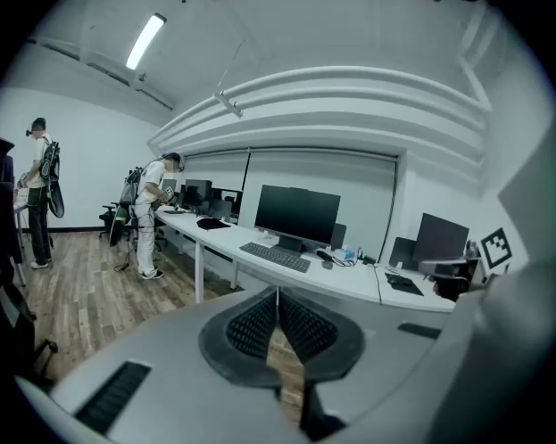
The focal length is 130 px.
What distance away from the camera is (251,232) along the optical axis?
1298 millimetres

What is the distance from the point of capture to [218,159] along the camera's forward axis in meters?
2.016

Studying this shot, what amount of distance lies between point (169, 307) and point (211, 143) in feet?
7.267

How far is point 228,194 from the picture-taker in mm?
1890

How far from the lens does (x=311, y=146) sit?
1.376 m

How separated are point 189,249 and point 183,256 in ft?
0.522

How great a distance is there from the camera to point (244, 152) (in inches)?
70.10

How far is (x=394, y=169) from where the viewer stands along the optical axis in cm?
105.2

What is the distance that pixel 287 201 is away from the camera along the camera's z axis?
0.887 m

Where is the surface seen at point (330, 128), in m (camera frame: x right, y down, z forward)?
(0.515, -0.908, 1.107)

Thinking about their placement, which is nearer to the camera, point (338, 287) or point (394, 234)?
point (338, 287)

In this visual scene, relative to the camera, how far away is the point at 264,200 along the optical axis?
94.8 centimetres

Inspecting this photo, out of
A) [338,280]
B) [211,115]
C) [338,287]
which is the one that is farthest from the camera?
[211,115]

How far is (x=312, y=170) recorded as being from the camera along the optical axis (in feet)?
4.586

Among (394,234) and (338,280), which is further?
(394,234)

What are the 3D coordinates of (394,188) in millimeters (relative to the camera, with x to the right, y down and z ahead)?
(1140, -325, 1066)

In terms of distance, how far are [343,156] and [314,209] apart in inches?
34.99

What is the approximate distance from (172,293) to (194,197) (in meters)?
1.206

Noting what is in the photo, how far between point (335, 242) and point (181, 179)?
10.479ft

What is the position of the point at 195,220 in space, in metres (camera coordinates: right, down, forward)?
(-0.891, -0.013, 1.331)

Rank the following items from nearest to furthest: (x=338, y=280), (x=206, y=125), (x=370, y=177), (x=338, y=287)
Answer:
(x=338, y=287) < (x=338, y=280) < (x=370, y=177) < (x=206, y=125)

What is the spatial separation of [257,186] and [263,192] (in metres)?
0.783

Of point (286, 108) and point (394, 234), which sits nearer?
point (394, 234)
